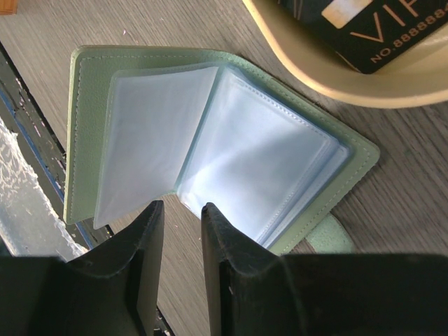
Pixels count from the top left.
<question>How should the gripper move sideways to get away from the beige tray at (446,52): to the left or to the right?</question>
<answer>Left</answer>
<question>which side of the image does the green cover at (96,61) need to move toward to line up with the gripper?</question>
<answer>Right</answer>
